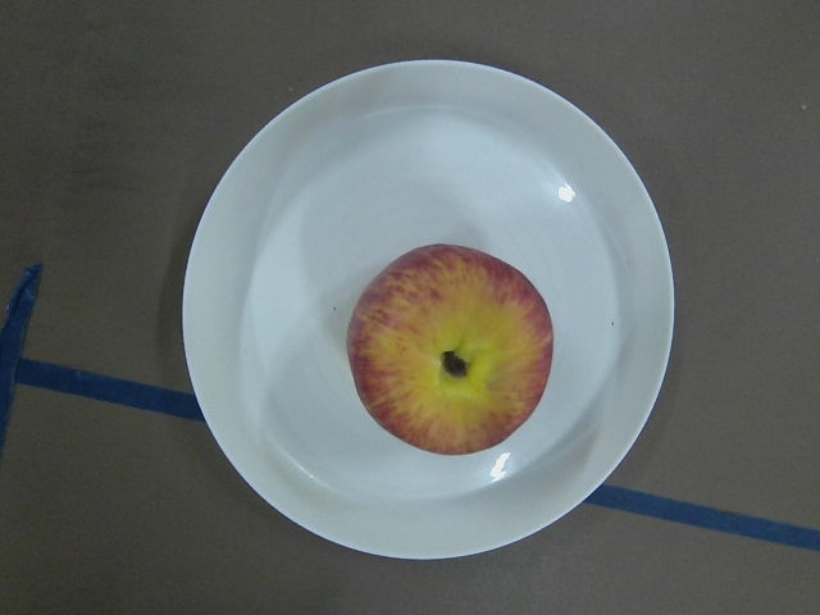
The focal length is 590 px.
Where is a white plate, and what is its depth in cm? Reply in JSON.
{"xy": [322, 192], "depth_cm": 22.4}
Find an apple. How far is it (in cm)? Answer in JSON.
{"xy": [451, 350], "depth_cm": 17.9}
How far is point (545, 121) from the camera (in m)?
0.225
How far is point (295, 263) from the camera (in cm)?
22.5
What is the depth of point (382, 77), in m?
0.213
